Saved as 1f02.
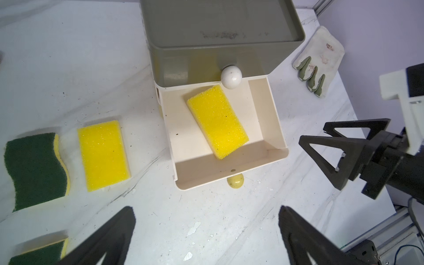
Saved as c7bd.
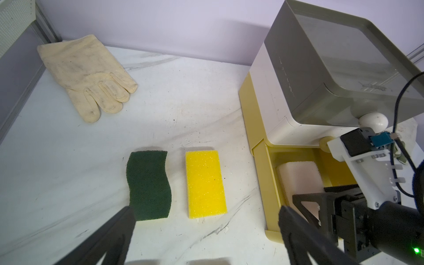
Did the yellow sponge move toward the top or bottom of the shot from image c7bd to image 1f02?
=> Top.
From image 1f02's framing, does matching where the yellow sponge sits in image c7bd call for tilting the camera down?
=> No.
